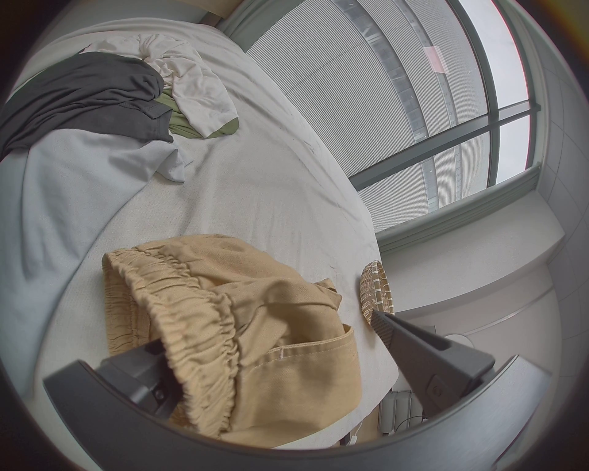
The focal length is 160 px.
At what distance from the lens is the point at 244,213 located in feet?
0.803

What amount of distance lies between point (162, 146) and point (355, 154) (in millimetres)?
1394

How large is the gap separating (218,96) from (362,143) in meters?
1.231

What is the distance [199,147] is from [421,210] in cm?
196.1

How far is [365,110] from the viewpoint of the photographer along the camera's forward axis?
910mm

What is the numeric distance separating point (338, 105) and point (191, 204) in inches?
48.50

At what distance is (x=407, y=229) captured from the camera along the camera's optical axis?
149.8cm

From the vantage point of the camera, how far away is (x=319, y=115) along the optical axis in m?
0.977

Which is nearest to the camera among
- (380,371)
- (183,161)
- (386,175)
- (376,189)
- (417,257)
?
(183,161)

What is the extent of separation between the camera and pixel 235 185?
0.248 m

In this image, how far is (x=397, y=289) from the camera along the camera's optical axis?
5.164ft

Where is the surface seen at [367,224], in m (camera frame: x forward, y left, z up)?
(1.168, -0.578, 0.085)

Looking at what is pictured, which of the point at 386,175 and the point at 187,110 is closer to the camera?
the point at 187,110

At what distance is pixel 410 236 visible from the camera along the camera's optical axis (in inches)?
61.72

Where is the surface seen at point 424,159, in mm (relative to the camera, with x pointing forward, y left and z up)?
(1016, -1090, 635)

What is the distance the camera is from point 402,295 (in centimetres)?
151.3

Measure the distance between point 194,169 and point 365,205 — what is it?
1.524 m

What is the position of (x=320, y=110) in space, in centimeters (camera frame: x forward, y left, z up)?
(94.8, -19.1, 90.0)

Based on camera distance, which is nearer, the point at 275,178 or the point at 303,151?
the point at 275,178

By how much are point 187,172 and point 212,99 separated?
0.588 ft

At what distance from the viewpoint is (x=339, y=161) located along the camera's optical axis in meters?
1.269

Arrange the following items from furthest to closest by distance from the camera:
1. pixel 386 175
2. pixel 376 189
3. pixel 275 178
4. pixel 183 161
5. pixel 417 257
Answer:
pixel 417 257, pixel 376 189, pixel 386 175, pixel 275 178, pixel 183 161
